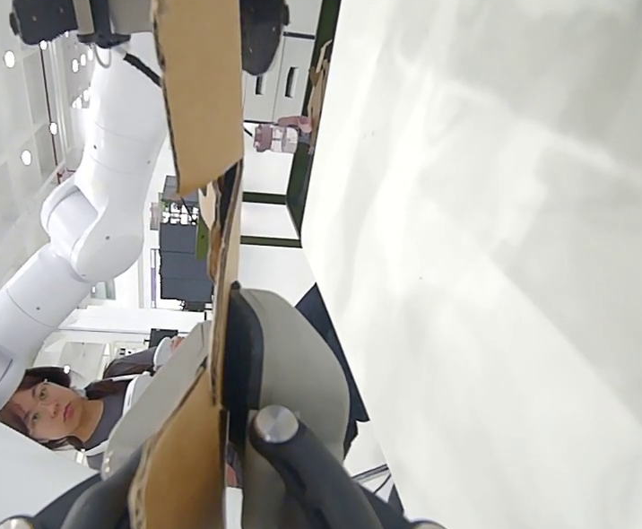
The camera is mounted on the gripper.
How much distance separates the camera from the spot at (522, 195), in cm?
Somewhere near 28.9 centimeters.
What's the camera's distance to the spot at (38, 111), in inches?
About 247.3 inches from the camera.
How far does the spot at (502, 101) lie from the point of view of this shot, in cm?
31.1 centimeters, roughly.
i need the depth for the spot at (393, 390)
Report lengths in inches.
It's 17.2 inches away.
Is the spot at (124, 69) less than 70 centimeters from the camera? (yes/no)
Yes
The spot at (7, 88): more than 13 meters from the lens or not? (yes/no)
No
